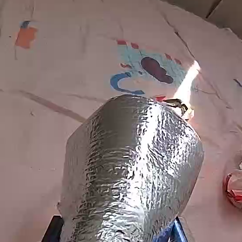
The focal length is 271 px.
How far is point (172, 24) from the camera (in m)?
0.533
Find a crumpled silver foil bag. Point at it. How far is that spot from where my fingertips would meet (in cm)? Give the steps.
Where the fingertips would meet: pixel (115, 226), depth ≈ 13.1 cm
Crumpled silver foil bag: pixel (130, 177), depth ≈ 10.1 cm
Ahead = object depth − fingertip depth = 10.1 − 13.1 = -3.0 cm
Right of the fingertips ≈ 0.6 cm
Down from the fingertips ≈ -2.7 cm
Straight-line distance = √(ahead² + right² + down²) = √((-3.0)² + 0.6² + (-2.7)²) = 4.1 cm
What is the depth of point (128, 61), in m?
0.341
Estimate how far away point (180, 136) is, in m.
0.123
